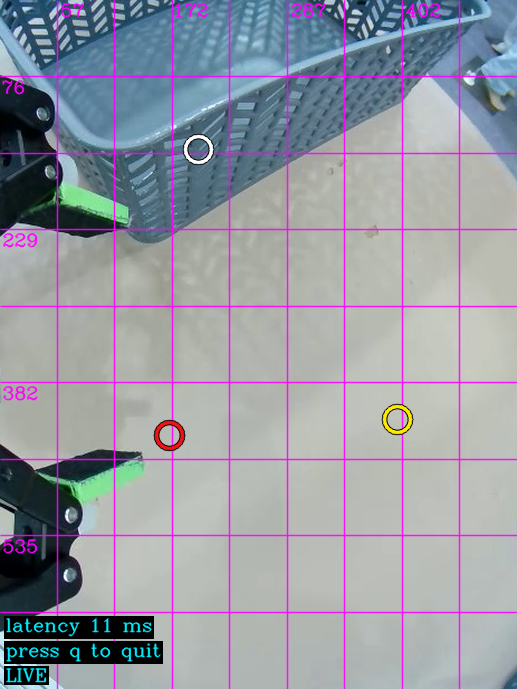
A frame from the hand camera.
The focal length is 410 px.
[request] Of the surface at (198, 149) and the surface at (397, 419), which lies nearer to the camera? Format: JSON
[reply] {"answer": "surface at (198, 149)"}
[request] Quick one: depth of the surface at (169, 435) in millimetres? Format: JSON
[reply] {"answer_mm": 240}
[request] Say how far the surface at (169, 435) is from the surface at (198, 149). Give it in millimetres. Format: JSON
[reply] {"answer_mm": 163}
